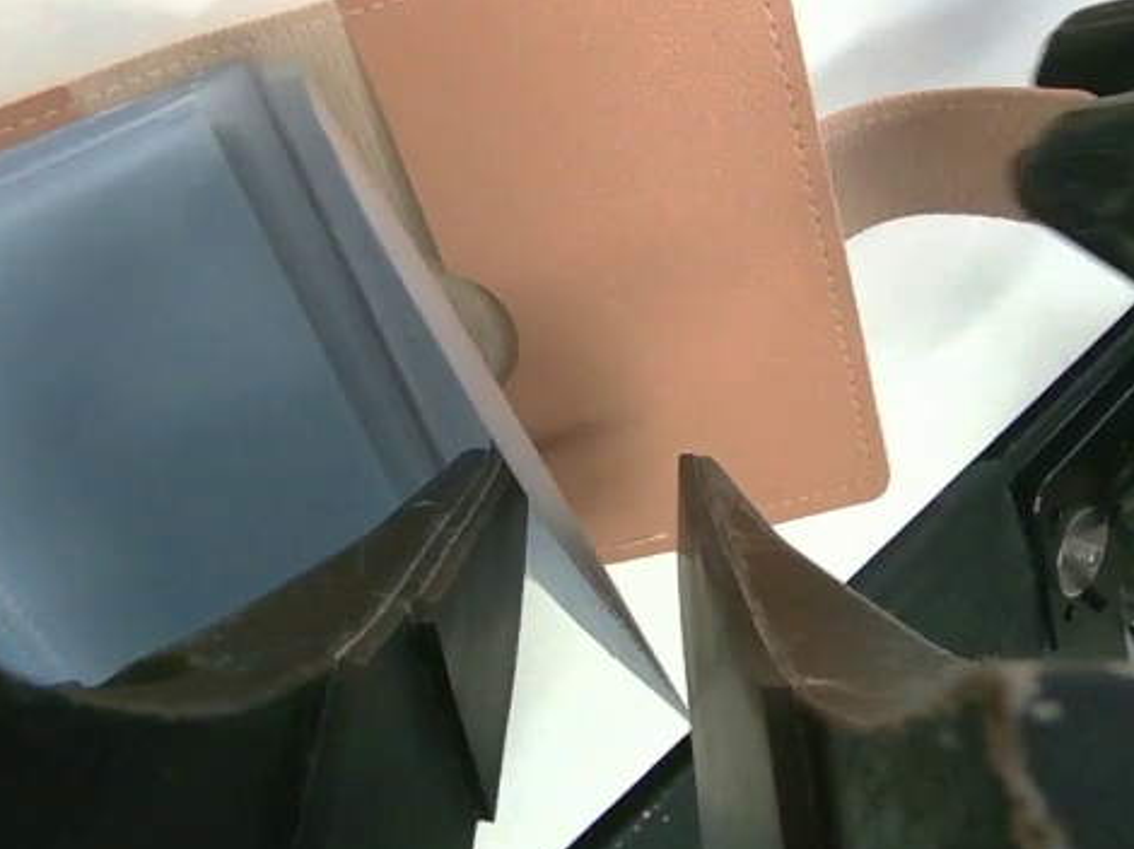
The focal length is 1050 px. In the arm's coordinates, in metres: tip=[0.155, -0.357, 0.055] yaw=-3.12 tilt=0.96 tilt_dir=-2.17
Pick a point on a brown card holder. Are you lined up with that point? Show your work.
Brown card holder: pixel (560, 83)
Spot straight below the gripper: (438, 414)
Gap right in the image: about 0.000 m
Gap up in the image: about 0.054 m
Image right, in the arm's axes = (cos(yaw), sin(yaw)) = (cos(-3.12), sin(-3.12)) = (-1.000, -0.022)
Image up, in the arm's axes = (-sin(yaw), cos(yaw)) = (0.022, -1.000)
Move = gap right * image right + gap up * image up = 0.000 * (-1.000, -0.022) + 0.054 * (0.022, -1.000) = (0.001, -0.054) m
Target = tip + move = (0.155, -0.357) + (0.001, -0.054) = (0.156, -0.411) m
Distance to move = sqrt(0.001^2 + (-0.054)^2) = 0.054 m
Lined up (within 0.02 m)? 0.054 >= 0.02, so no
